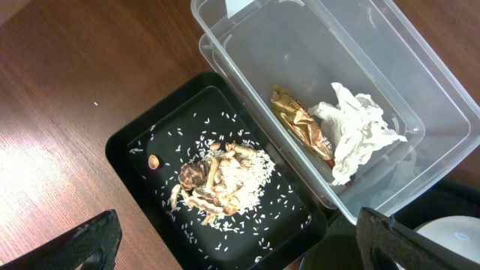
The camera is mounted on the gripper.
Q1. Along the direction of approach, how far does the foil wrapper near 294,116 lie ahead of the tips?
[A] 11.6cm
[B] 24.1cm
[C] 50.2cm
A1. [B]

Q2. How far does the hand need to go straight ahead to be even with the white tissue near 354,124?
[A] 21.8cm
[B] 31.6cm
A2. [A]

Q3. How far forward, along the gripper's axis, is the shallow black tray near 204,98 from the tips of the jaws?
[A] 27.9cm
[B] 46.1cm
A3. [A]

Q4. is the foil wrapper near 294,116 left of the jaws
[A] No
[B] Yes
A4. [A]

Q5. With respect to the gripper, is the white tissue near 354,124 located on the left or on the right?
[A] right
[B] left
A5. [A]

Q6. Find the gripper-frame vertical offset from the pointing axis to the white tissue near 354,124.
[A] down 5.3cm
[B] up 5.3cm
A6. [A]

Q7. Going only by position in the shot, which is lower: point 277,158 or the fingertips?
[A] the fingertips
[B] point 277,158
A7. [A]

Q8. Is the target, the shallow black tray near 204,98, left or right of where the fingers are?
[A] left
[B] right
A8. [A]

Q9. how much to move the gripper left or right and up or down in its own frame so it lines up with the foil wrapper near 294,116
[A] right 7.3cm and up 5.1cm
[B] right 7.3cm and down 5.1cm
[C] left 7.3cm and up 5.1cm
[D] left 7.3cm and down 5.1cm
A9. [B]

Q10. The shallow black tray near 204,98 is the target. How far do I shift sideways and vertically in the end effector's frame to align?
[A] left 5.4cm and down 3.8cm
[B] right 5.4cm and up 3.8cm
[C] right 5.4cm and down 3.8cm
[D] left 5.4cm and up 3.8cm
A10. [A]

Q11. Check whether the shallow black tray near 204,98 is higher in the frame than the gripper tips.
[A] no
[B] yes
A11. [B]

